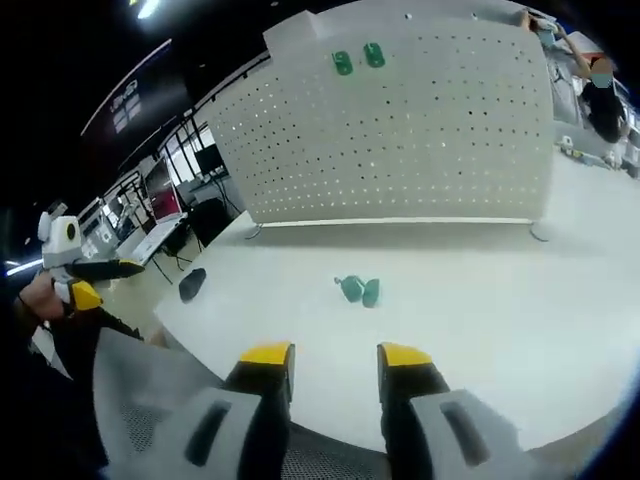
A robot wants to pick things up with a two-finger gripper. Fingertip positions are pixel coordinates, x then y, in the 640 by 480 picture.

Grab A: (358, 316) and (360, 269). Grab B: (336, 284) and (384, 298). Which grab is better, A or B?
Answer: B

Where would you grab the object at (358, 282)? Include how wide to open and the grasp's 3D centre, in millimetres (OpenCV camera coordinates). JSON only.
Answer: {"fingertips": [[339, 281], [384, 297]], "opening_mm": 78, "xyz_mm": [41, 64, 301]}

